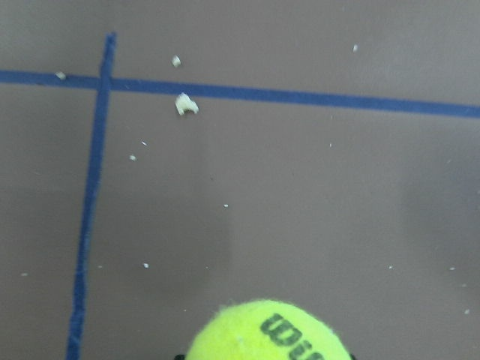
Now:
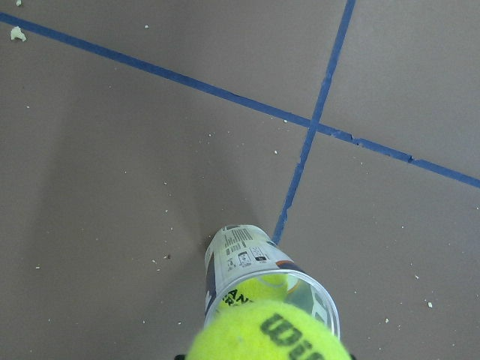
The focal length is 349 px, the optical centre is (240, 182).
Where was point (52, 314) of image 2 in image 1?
out of view
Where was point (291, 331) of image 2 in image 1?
moved
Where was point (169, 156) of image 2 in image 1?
[431, 240]
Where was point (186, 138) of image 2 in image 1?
[445, 211]
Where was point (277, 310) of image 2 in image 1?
moved
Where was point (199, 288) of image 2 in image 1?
out of view
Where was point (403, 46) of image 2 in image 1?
out of view
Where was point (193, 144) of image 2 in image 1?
[457, 216]
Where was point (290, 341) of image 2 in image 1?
moved
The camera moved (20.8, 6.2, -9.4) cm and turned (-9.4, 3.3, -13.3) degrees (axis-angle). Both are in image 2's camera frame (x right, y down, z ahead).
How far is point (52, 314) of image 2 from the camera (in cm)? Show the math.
Same point in image 1: out of view, so can't triangulate
Estimated depth ~ 38.4 cm
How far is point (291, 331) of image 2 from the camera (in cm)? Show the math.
Same point in image 1: it moved, so can't triangulate
Estimated depth ~ 12.4 cm
